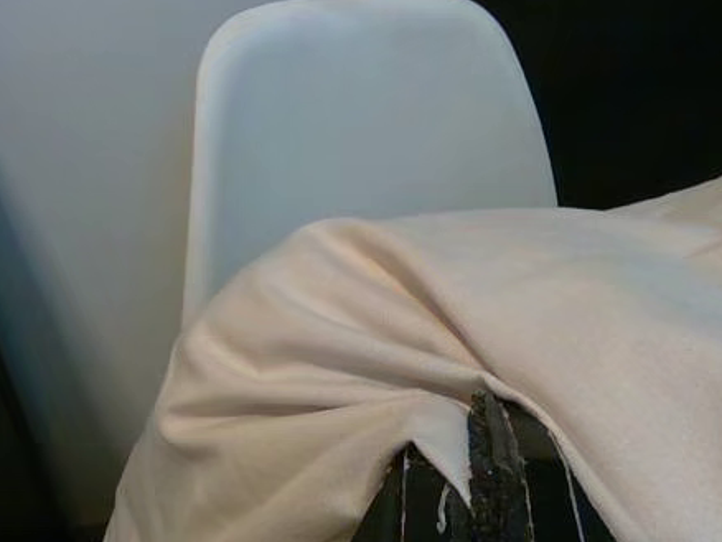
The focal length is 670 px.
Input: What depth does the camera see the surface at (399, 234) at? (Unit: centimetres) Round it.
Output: Depth: 15 centimetres.
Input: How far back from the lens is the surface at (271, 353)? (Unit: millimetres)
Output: Close to 140 millimetres.
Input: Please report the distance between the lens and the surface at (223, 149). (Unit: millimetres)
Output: The camera is 431 millimetres from the surface at (223, 149).
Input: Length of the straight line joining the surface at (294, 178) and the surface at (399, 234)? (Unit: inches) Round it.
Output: Roughly 13 inches.
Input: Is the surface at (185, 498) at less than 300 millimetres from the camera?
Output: Yes.
